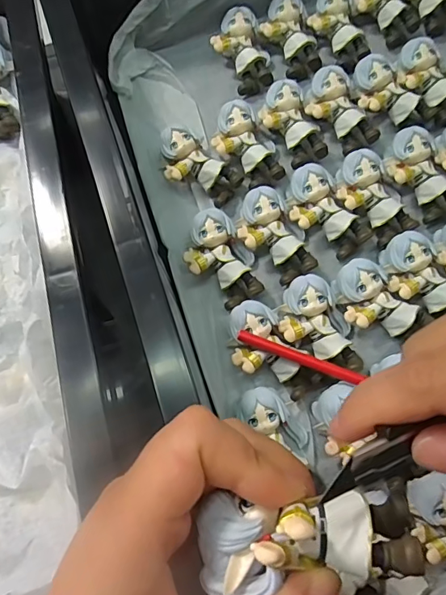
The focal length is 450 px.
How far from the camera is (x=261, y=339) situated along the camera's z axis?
25.2 cm

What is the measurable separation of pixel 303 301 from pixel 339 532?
0.150 m

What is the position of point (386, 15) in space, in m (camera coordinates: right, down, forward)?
(0.120, -0.207, 0.330)

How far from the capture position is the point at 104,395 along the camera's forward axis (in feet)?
0.621

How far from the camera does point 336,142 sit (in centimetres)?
31.8

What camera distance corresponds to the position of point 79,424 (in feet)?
0.602

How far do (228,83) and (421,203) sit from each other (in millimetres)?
165

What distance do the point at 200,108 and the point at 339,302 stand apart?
176mm

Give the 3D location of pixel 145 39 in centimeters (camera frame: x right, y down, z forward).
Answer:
(-5.7, -19.1, 33.3)

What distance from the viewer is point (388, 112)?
0.314 m

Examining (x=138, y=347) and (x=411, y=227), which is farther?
(x=411, y=227)

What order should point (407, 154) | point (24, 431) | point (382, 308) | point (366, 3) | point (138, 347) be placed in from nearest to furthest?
point (138, 347) → point (24, 431) → point (382, 308) → point (407, 154) → point (366, 3)

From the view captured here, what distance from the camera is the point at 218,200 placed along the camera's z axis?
300 millimetres

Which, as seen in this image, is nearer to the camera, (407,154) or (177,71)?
(407,154)

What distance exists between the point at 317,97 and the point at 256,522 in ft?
0.915

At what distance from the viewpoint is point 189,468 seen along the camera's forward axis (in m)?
0.119

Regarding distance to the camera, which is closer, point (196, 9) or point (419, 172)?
point (419, 172)

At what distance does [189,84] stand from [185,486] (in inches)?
12.02

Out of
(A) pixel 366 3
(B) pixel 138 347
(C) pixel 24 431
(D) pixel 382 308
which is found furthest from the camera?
(A) pixel 366 3

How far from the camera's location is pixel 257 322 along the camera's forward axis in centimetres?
25.8

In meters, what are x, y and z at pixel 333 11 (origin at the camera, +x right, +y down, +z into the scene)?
(0.080, -0.206, 0.325)

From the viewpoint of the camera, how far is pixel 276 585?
12.4 centimetres

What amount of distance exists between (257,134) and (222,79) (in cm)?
6.0
